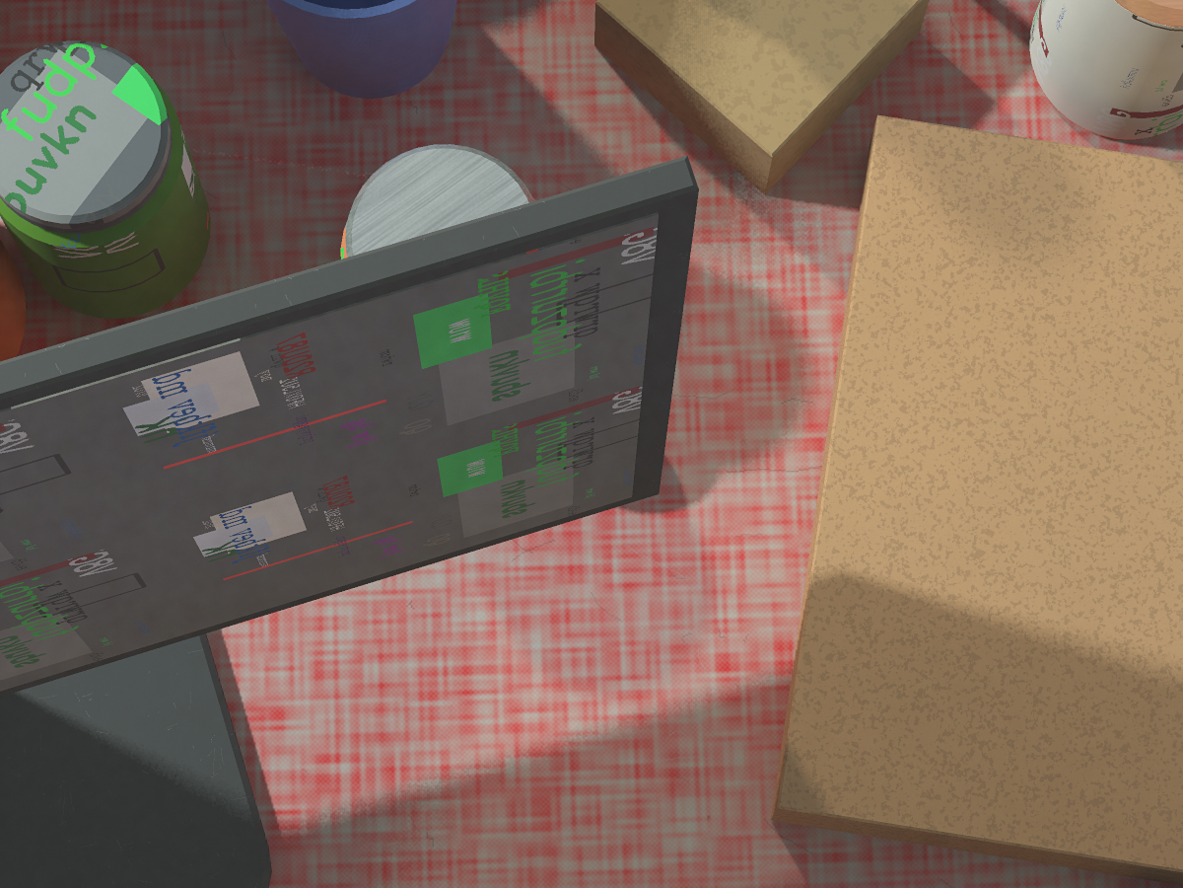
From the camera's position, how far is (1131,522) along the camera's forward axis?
1108 mm

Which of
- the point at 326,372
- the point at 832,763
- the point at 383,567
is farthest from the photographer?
the point at 832,763

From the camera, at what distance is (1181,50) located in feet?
3.54

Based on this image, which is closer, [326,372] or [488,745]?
[326,372]

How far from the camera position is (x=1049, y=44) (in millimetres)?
1141

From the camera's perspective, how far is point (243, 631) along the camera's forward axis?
3.721 feet

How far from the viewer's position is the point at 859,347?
112.0 centimetres

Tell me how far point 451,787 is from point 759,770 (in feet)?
0.33

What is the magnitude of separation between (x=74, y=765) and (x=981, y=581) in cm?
29.9

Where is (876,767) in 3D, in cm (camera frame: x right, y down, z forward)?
(9.1, 10.3, 109.0)

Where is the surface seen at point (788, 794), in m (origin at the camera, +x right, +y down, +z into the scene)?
(0.062, 0.111, 1.088)

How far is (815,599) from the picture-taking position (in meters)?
1.10

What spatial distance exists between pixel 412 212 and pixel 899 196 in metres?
0.17

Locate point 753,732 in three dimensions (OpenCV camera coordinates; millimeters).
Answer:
(53, 95, 1128)

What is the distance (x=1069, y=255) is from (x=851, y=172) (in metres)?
0.09

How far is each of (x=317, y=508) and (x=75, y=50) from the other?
217mm

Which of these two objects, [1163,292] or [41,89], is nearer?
[41,89]

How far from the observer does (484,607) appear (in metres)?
1.14

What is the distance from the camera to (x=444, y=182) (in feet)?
3.51

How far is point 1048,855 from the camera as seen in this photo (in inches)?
43.20

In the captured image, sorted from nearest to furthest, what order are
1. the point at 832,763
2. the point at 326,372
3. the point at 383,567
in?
1. the point at 326,372
2. the point at 383,567
3. the point at 832,763

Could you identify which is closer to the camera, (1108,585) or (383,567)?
(383,567)
